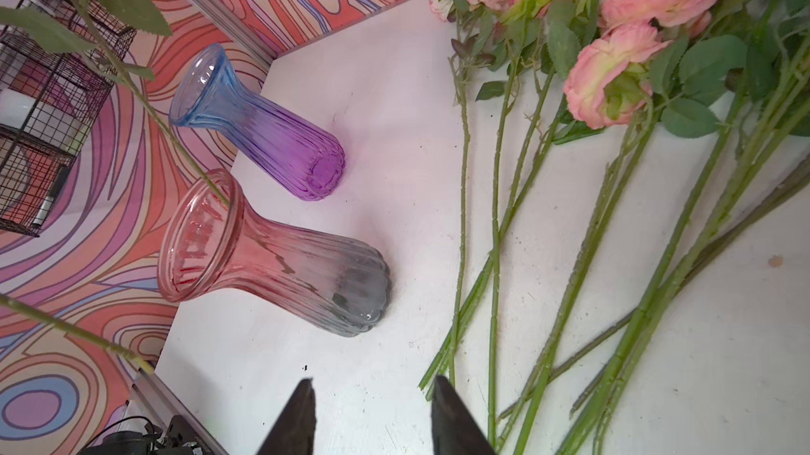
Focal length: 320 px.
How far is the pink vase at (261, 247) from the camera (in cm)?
30.7
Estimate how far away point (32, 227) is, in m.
0.465
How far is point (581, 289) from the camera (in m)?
0.265
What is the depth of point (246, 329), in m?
0.507
